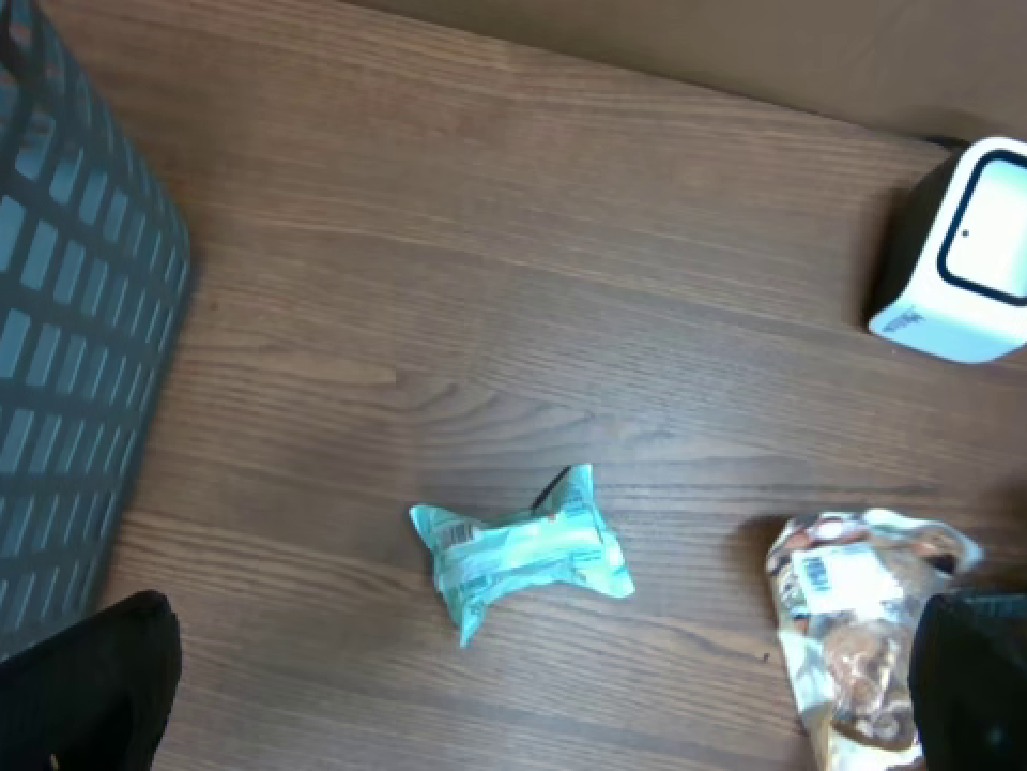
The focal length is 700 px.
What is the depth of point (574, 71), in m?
0.50
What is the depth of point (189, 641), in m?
0.42
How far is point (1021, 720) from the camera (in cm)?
7.1
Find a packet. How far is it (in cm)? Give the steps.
Position in the image: (548, 545)
Edge pixels: (436, 577), (605, 525)
Size in pixels = √((605 - 436)² + (577 - 525)²) = 177 px
Physical size ≈ 10.6 cm
Depth = focal length · physical size / size in pixels = 700 · 10.6 / 177 = 41.9 cm
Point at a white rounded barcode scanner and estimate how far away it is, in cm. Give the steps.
Position in the image: (995, 213)
Edge pixels: (934, 354), (1025, 144)
Size in pixels = √((1025 - 934)² + (354 - 144)²) = 229 px
Physical size ≈ 13.8 cm
Depth = focal length · physical size / size in pixels = 700 · 13.8 / 229 = 42.2 cm
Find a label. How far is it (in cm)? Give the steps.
Position in the image: (844, 577)
Edge pixels: (842, 547), (853, 608)
Size in pixels = √((853 - 842)² + (608 - 547)²) = 62 px
Physical size ≈ 3.7 cm
Depth = focal length · physical size / size in pixels = 700 · 3.7 / 62 = 41.8 cm
